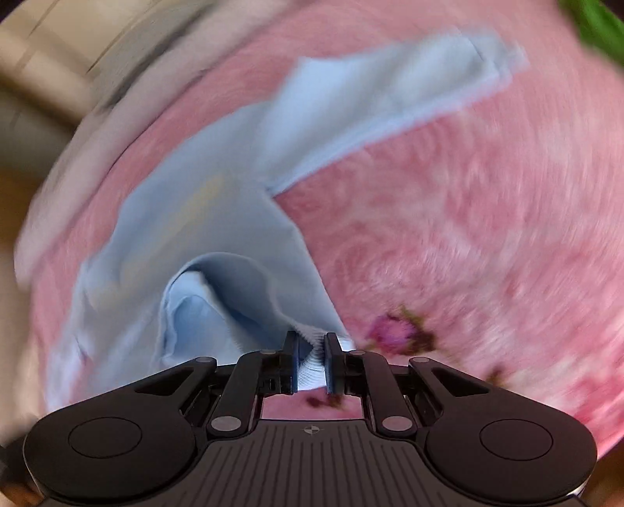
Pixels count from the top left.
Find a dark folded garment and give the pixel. I can't spot any dark folded garment.
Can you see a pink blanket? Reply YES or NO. YES.
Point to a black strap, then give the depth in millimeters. I can't tell, because I don't see any black strap.
